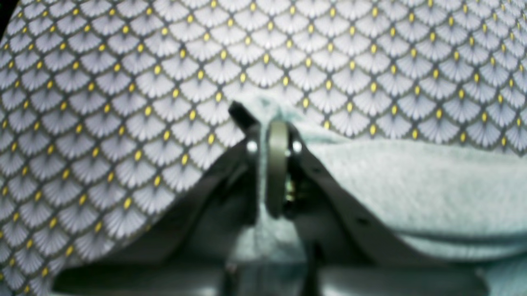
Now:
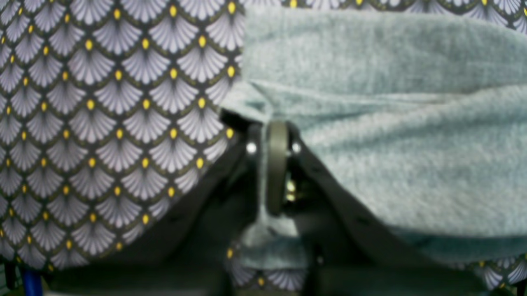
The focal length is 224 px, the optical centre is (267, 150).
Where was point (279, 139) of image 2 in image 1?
moved
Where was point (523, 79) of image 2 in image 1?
out of view
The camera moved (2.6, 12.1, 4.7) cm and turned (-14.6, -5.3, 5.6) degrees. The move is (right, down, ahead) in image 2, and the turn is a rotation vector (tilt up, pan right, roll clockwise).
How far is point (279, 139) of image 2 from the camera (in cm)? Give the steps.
Same point in image 1: it moved, so can't triangulate
Depth ≈ 9.9 cm
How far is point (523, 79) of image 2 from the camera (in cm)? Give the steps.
Same point in image 1: out of view, so can't triangulate
Depth ≈ 11.6 cm
